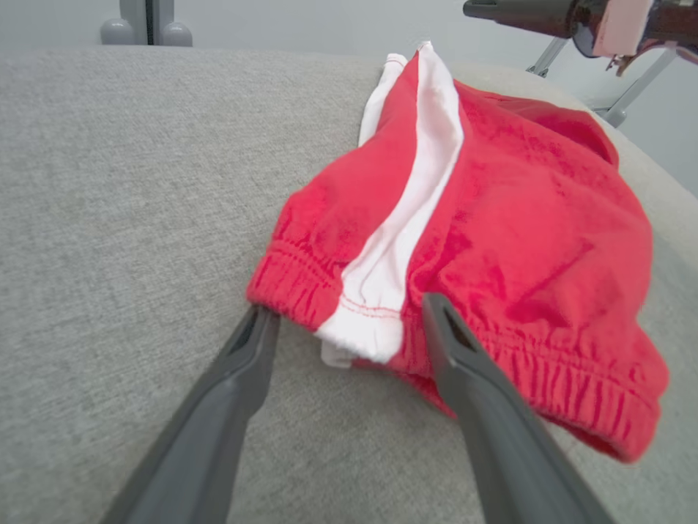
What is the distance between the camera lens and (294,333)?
0.399 ft

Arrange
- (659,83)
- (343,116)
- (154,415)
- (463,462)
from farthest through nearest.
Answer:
(659,83) > (343,116) > (463,462) > (154,415)

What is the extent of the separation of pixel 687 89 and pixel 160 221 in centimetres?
127.7

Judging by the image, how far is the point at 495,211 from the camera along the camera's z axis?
5.96 inches

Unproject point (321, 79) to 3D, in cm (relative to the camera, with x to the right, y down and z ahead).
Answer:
(-2.0, -13.3, 26.6)

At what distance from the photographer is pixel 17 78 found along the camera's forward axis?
0.536 ft

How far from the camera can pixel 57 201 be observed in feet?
0.41

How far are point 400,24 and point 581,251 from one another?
691 mm

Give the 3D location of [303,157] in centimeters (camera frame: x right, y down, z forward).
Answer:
(-2.3, -5.4, 18.9)

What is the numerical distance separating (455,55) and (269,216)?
32.53 inches

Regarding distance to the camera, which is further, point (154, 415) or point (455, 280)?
point (455, 280)

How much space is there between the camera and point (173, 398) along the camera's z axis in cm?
9.7

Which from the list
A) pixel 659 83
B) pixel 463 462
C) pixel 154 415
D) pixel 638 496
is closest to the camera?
pixel 154 415

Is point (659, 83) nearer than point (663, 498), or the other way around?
point (663, 498)

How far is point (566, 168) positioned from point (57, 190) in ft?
0.79

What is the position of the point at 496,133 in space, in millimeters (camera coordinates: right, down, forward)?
(89, -78, 216)

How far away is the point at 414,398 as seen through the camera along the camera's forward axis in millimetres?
122

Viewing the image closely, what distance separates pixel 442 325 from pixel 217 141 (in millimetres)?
142

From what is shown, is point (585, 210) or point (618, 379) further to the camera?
point (585, 210)

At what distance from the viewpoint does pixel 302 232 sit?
11.6 cm

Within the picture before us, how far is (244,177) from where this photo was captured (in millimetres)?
163

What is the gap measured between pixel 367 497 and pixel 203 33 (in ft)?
1.99

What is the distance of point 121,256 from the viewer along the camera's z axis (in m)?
0.12
